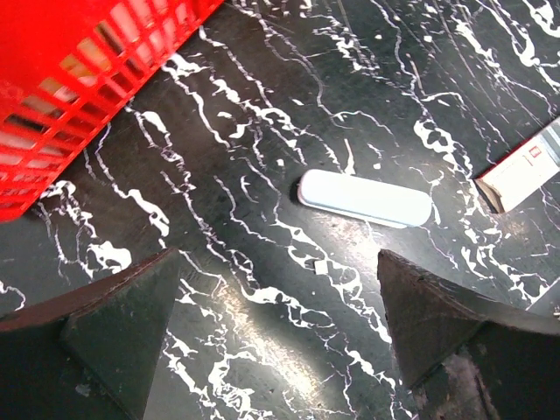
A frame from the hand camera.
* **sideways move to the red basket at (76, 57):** 125 millimeters left
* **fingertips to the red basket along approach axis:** 125 millimeters
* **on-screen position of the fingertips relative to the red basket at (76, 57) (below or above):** below
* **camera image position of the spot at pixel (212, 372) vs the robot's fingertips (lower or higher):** lower
